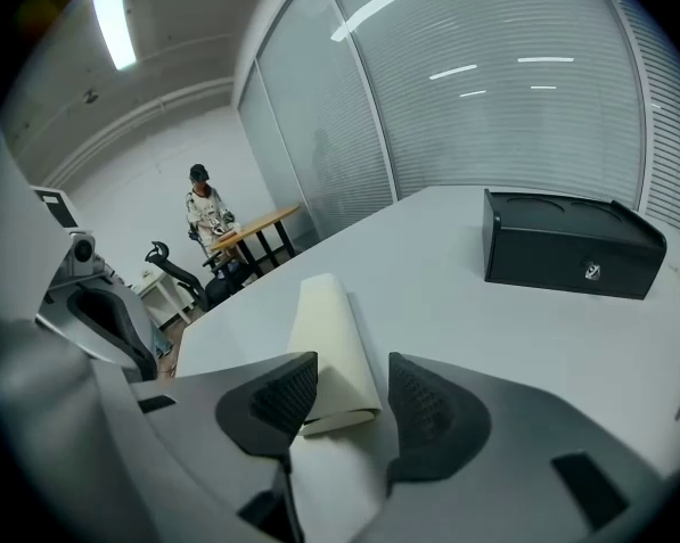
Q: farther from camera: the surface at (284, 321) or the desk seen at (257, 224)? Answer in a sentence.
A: That's the desk seen at (257, 224).
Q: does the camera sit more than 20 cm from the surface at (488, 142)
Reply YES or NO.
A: YES
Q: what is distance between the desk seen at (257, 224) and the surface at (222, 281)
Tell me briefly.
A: Somewhere around 64.2 cm.
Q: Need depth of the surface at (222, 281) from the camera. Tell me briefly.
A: Depth: 148.4 cm.
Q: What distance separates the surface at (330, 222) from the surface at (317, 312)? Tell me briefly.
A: Around 153.6 cm, point to point.
